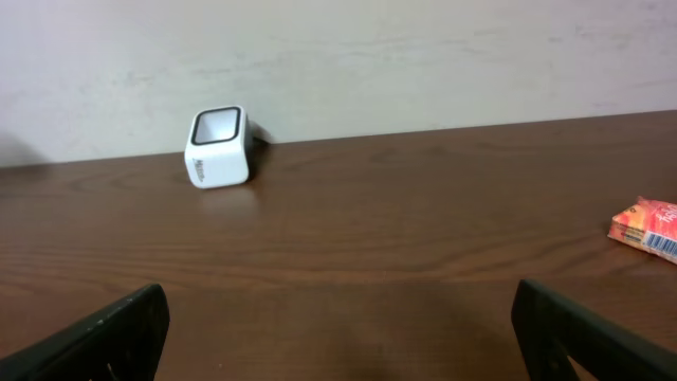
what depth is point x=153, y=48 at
around 55 centimetres
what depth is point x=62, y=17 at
around 54 centimetres
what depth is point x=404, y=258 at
around 34 centimetres
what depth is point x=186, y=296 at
around 33 centimetres
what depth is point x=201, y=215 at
around 45 centimetres
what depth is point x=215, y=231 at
around 42 centimetres
